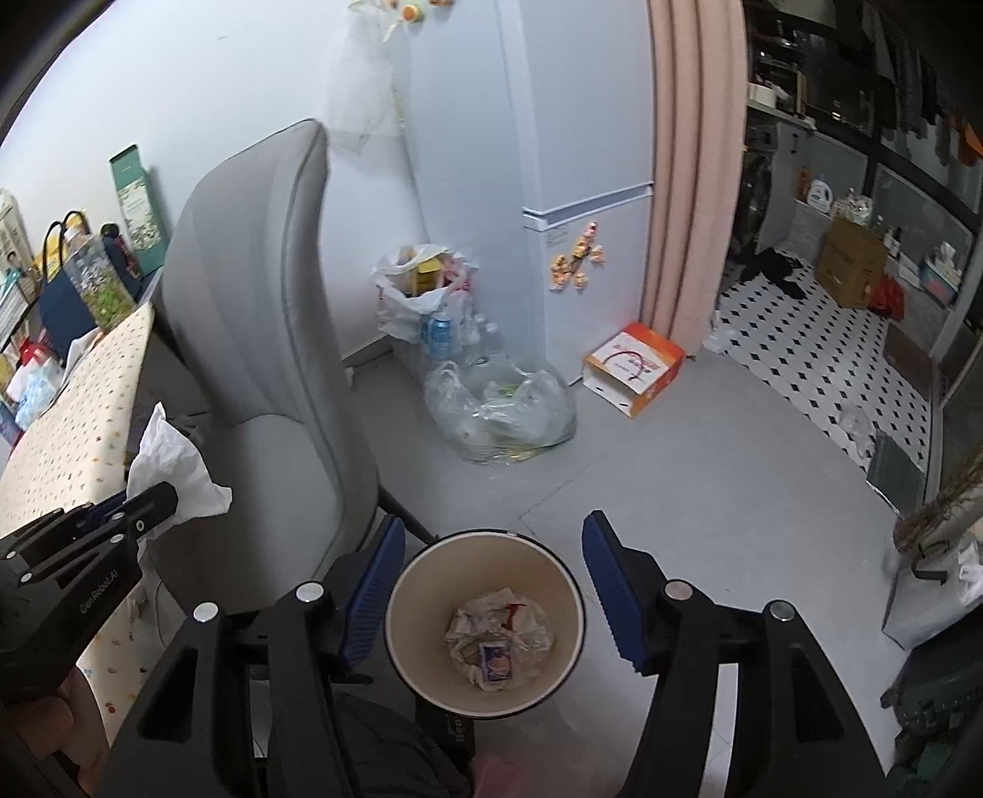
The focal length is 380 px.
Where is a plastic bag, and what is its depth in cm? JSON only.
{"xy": [493, 411], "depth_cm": 89.9}
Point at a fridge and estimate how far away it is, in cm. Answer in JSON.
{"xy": [527, 100], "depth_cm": 49.5}
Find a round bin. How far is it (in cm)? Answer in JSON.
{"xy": [466, 566], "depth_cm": 52.7}
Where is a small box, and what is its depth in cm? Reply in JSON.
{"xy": [636, 364], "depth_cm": 104.6}
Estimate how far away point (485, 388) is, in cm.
96.4
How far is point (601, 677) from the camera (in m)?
0.65
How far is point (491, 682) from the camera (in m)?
0.52
